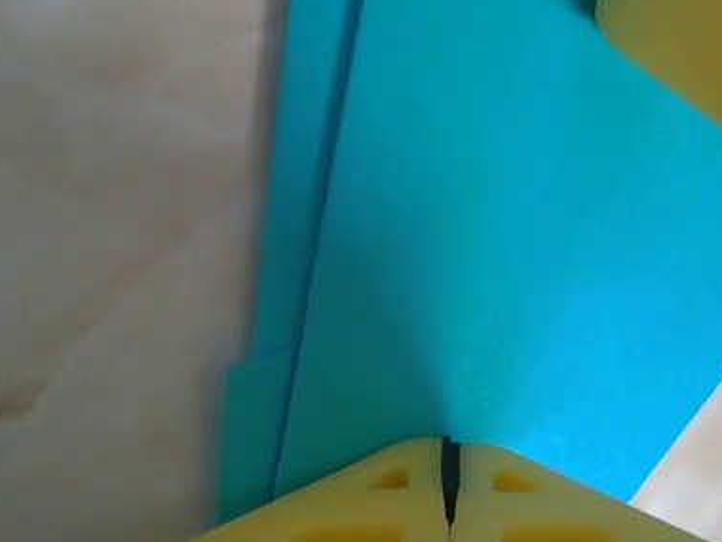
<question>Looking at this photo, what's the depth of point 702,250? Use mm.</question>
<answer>108 millimetres</answer>
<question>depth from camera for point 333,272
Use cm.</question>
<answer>8.0 centimetres</answer>
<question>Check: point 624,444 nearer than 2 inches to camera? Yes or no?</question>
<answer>no</answer>
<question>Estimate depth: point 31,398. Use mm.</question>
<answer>71 millimetres</answer>
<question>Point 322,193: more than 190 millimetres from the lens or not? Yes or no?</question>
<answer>no</answer>
